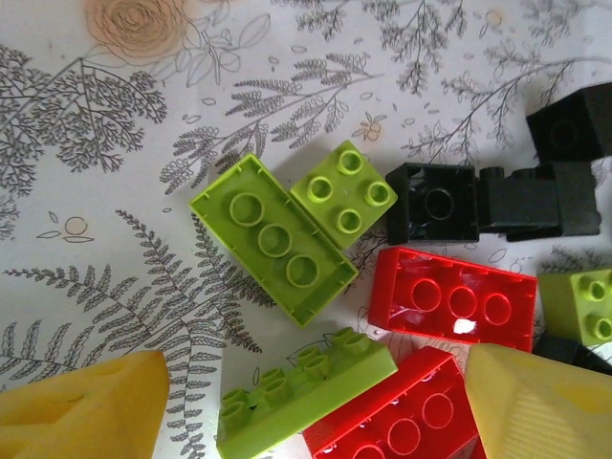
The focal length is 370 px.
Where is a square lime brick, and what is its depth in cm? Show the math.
Location: (344, 191)
Edges: (318, 165), (372, 224)
Size in pixels = √((372 - 318)² + (224 - 165)²) = 80 px
Real size ≈ 3.1 cm
Depth = focal length · real size / size in pixels = 370 · 3.1 / 80 = 14.3 cm
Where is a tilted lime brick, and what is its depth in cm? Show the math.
Location: (306, 397)
Edges: (216, 440), (381, 344)
Size in pixels = √((381 - 216)² + (440 - 344)²) = 191 px
Real size ≈ 6.2 cm
Depth = focal length · real size / size in pixels = 370 · 6.2 / 191 = 12.0 cm
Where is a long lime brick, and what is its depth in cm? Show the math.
Location: (273, 239)
Edges: (218, 178), (329, 300)
Size in pixels = √((329 - 218)² + (300 - 178)²) = 165 px
Real size ≈ 6.3 cm
Depth = focal length · real size / size in pixels = 370 · 6.3 / 165 = 14.1 cm
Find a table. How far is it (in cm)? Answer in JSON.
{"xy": [96, 239], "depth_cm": 14.2}
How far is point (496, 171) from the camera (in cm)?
14.8
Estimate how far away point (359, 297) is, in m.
0.160
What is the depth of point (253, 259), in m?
0.142
